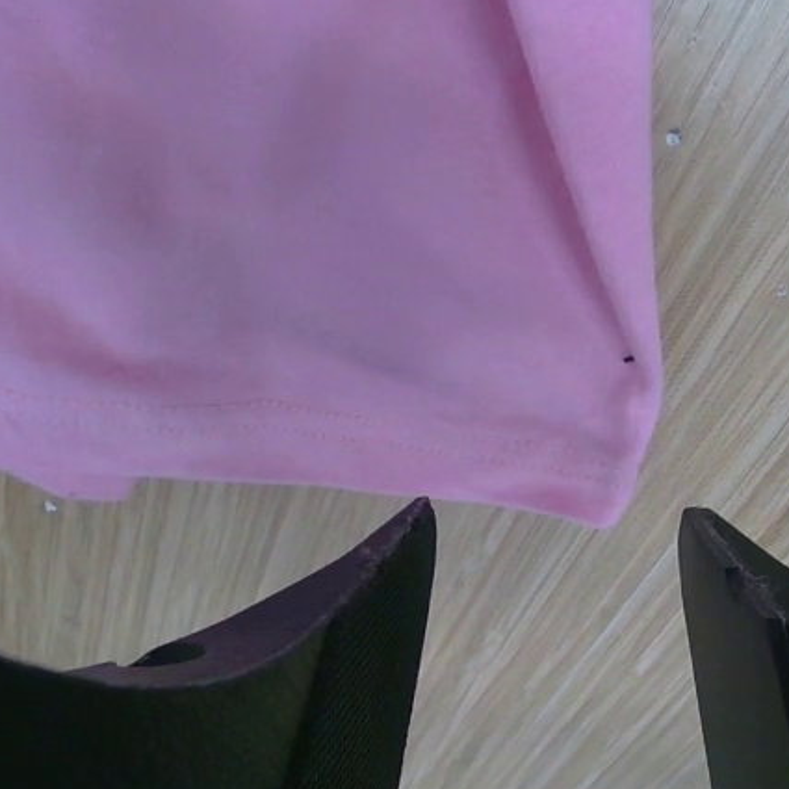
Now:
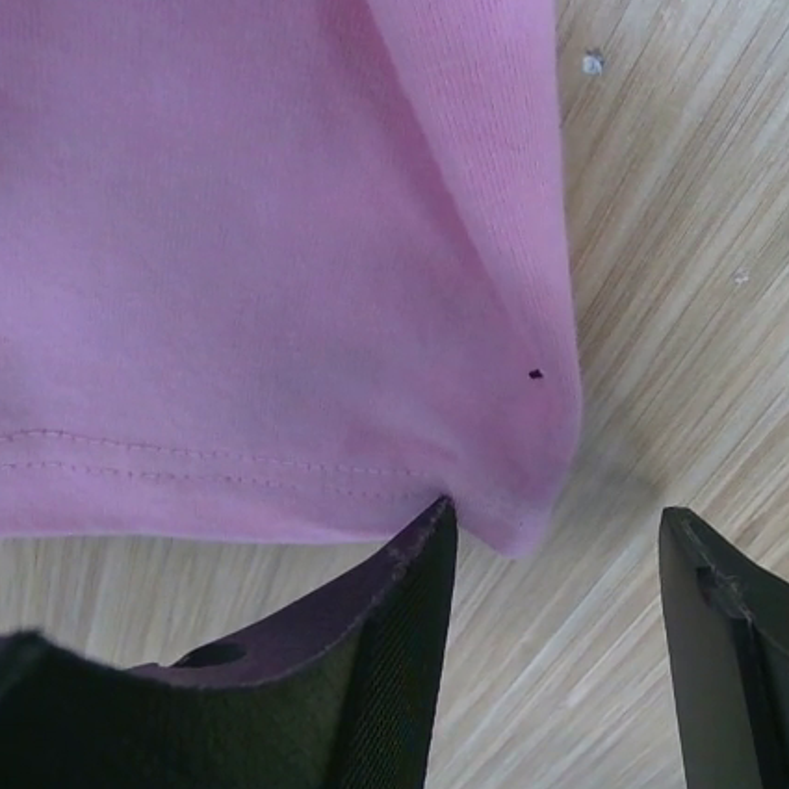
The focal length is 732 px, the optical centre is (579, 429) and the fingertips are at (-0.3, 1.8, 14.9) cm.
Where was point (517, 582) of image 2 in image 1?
[600, 547]
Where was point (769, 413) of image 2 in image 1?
out of view
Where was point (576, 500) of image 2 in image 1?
[651, 475]
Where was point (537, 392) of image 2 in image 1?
[628, 374]
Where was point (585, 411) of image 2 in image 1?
[664, 393]
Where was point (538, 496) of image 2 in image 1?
[626, 465]
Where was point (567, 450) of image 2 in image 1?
[646, 427]
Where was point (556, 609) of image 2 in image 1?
[630, 575]
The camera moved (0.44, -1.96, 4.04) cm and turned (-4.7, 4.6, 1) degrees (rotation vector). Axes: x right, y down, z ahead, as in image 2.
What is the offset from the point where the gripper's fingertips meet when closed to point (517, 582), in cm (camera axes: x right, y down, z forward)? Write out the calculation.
In image 1: (600, 547)
Lens distortion: small
Without the rotation = (600, 547) rotated by (4.7, -4.6, -1) degrees = (543, 486)
Parallax in y = 486 - 582 = -96 px
Pixels from centre = 486 - 429 = 57 px
Depth = (focal length × move down - pixels from centre × move ahead) / parallax = (732 × (-1.96) - 57 × 4.04) / (-96) = (-1434.72 - 230.28) / (-96) = -1665 / (-96) = 17.3 cm
Right of the camera = (x - centre x) × depth / focal length = (517 - 579) × 17.3 / 732 = -1.5 cm
Down from the camera = (y - centre y) × depth / focal length = (582 - 429) × 17.3 / 732 = 3.6 cm
Offset = (right, down, depth) - fingertips = (-1.5, 3.6, 17.3) - (-0.3, 1.8, 14.9) = (-1.2, 1.8, 2.4) cm
Would closing now pinch that exact spot? no
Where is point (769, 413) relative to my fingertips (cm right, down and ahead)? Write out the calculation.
In image 1: out of view, so can't triangulate
Estimated depth ≈ 14.6 cm
Right of the camera = (x - centre x) × depth / focal length = (769 - 579) × 14.6 / 732 = 3.8 cm
Down from the camera = (y - centre y) × depth / focal length = (413 - 429) × 14.6 / 732 = -0.3 cm
Offset = (right, down, depth) - fingertips = (3.8, -0.3, 14.6) - (-0.3, 1.8, 14.9) = (4.1, -2.1, -0.3) cm
Would closing now pinch that exact spot? maybe
